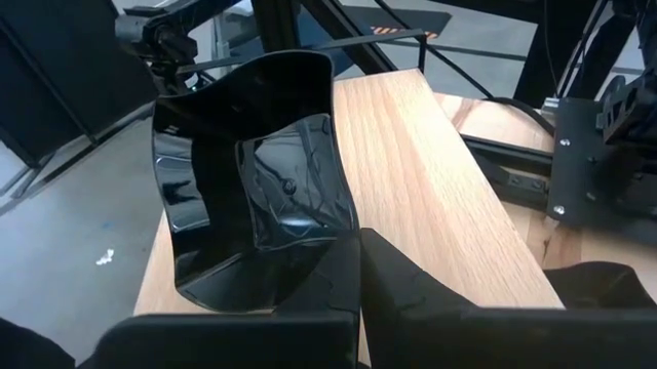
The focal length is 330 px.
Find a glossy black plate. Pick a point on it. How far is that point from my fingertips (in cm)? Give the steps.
Where the fingertips would meet: pixel (358, 244), depth ~ 10.9 cm
Glossy black plate: pixel (249, 174), depth ~ 16.1 cm
Ahead = object depth - fingertip depth = 16.1 - 10.9 = 5.2 cm
Right of the fingertips ~ -4.8 cm
Down from the fingertips ~ -2.5 cm
Straight-line distance = sqrt(ahead**2 + right**2 + down**2) = sqrt(5.2**2 + (-4.8)**2 + (-2.5)**2) = 7.5 cm
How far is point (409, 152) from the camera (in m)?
0.21
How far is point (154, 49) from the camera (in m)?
0.46
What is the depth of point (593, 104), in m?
0.41
